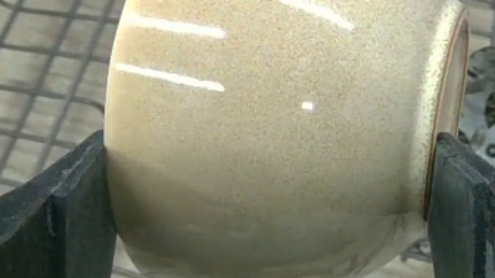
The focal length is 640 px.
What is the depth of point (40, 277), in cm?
9.5
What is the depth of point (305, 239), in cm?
13.0
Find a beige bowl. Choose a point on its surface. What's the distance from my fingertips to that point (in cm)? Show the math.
Where the fingertips would meet: pixel (274, 146), depth ≈ 15.0 cm
Beige bowl: pixel (280, 86), depth ≈ 12.5 cm
Forward = object depth − fingertip depth = 12.5 − 15.0 = -2.5 cm
Right of the fingertips ≈ 0.1 cm
Down from the fingertips ≈ -1.4 cm
Straight-line distance = √(forward² + right² + down²) = √((-2.5)² + 0.1² + (-1.4)²) = 2.9 cm
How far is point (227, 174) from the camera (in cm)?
12.5
